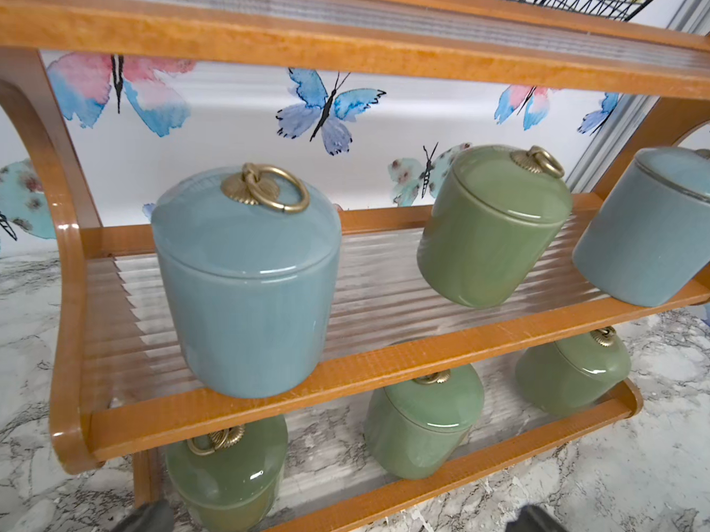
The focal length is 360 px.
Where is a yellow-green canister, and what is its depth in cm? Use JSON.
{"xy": [567, 371], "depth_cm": 32.9}
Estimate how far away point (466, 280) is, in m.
0.233
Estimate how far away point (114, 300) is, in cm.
20.4
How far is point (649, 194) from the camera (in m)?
0.249
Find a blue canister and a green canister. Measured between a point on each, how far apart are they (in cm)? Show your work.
Blue canister: at (248, 230), depth ~ 12.7 cm
Green canister: at (503, 203), depth ~ 19.9 cm
Difference in the image plane ~ 12.8 cm
Depth difference = 19.9 - 12.7 = 7.2 cm
Distance = sqrt(difference in the image plane**2 + depth difference**2) = sqrt(12.8**2 + 7.2**2) = 14.7 cm
